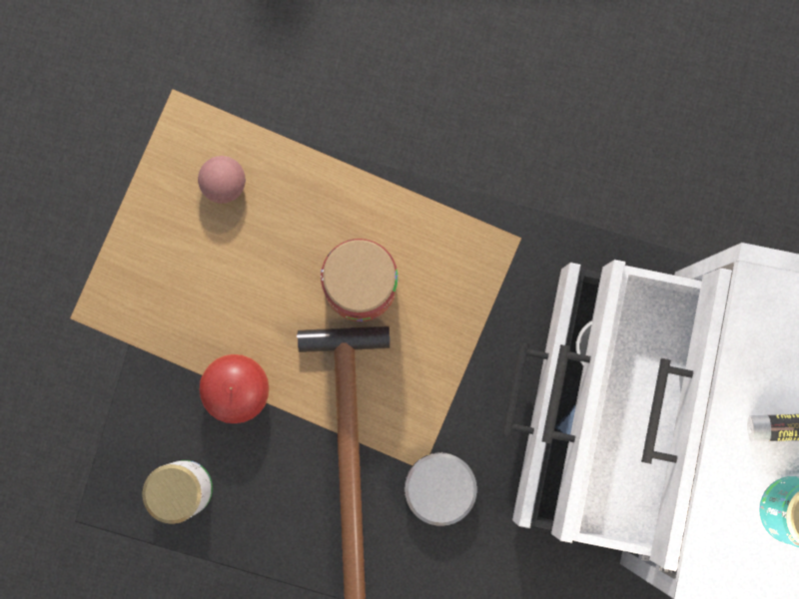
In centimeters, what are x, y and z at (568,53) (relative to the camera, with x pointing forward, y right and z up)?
(254.4, 28.9, 42.0)

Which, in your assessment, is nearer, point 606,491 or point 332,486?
point 606,491

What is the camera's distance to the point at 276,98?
253.1 centimetres

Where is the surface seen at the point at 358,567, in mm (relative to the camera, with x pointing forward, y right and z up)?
(1761, -49, -317)

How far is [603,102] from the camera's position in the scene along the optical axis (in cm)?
253.9

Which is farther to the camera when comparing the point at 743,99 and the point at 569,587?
the point at 743,99

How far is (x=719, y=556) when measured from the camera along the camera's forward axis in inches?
57.67

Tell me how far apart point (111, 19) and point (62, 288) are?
464 mm

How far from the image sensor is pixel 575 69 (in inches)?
100.10

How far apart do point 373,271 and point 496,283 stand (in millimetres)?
205

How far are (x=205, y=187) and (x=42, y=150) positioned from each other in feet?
2.779

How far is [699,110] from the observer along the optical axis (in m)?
2.541

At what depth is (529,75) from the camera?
8.335ft

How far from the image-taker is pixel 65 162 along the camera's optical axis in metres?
2.517

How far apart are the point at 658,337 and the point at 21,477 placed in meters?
1.242

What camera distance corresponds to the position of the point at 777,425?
1.449 m

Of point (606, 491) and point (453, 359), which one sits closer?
point (606, 491)

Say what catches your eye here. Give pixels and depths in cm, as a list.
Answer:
- can (440, 488): 175.9 cm
- hammer (348, 436): 177.1 cm
